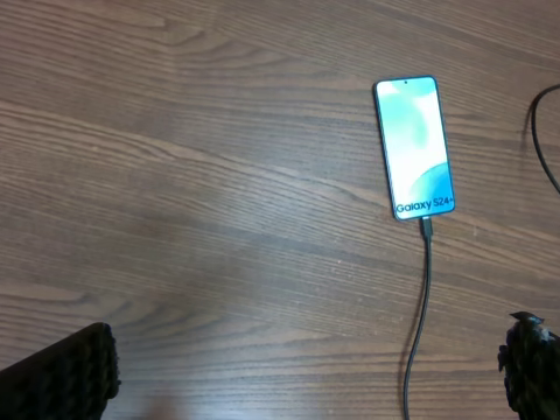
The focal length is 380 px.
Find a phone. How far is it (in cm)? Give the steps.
Pixel: (408, 110)
Endpoints: (404, 79), (426, 216)
Size in pixels = sqrt((426 - 404)^2 + (216 - 79)^2) = 139 px
True size ≈ 15.5 cm
Distance from the camera = focal length * true size / size in pixels = 380 * 15.5 / 139 = 42.4 cm
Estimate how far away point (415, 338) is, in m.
0.417
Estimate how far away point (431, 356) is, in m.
0.433
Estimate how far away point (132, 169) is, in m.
0.374
